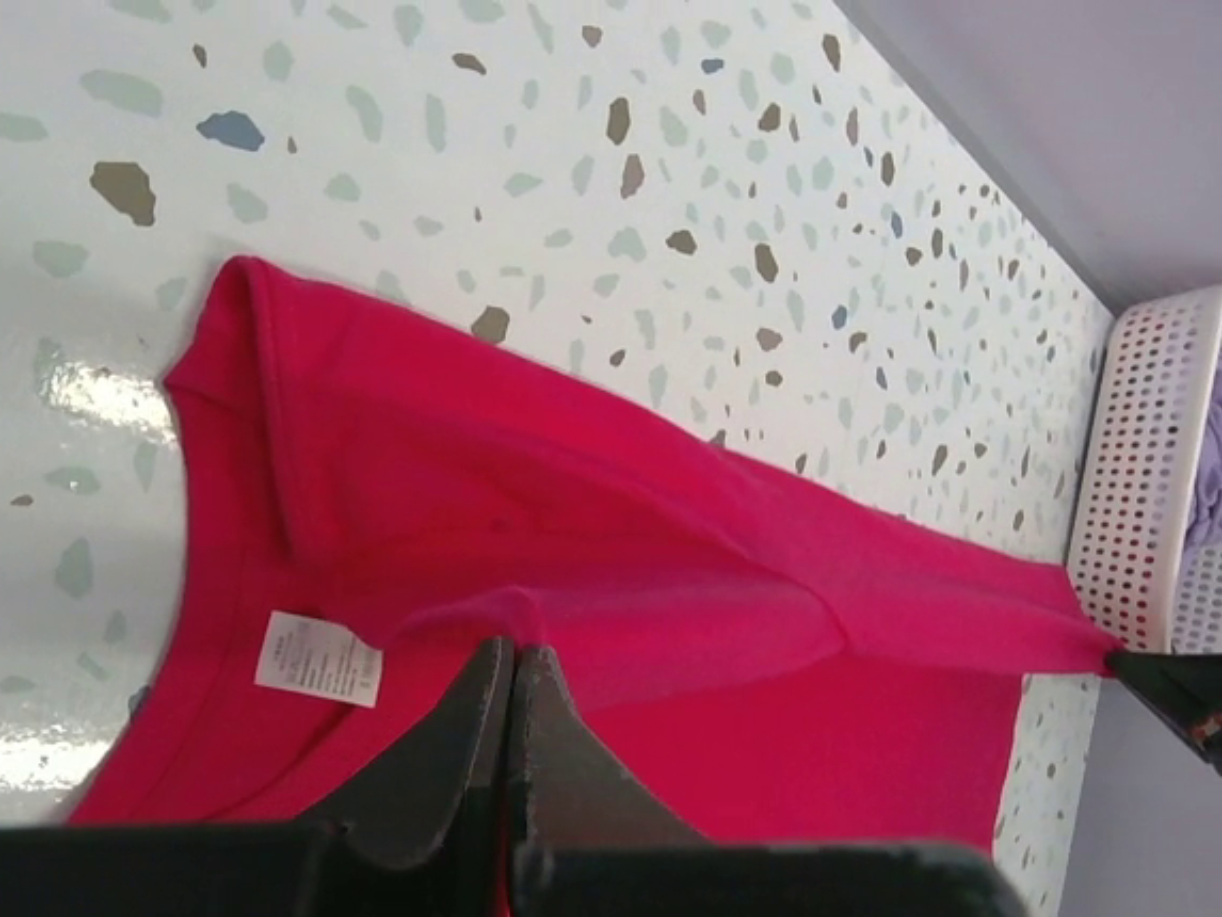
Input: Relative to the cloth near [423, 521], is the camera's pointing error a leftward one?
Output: No
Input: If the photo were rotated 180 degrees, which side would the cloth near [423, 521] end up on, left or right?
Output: Right
